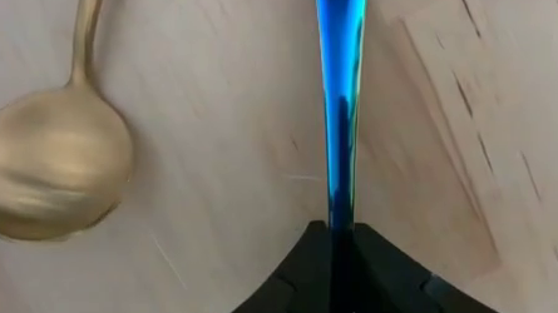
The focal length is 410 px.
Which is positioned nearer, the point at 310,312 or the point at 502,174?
the point at 310,312

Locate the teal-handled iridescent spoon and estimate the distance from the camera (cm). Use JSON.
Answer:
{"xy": [337, 105], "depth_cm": 9.3}

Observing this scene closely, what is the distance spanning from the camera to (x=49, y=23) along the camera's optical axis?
11.0 centimetres

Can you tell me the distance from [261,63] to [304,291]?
6.1 centimetres

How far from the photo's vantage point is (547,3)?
9.8 centimetres

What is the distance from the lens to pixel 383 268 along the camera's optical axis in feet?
0.256

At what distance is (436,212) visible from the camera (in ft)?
0.342

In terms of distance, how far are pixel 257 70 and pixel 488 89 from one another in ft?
0.194

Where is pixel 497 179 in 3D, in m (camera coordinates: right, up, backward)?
(0.057, -0.006, -0.102)

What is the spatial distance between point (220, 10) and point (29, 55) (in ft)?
0.168

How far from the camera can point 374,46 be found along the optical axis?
0.336 feet

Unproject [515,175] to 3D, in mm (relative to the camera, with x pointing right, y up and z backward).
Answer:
(62, -5, -102)

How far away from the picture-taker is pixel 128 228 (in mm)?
112

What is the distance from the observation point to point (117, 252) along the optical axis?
113 mm

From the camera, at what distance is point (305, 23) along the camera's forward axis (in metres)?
0.104

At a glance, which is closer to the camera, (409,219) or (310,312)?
(310,312)

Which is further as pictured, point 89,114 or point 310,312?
point 89,114
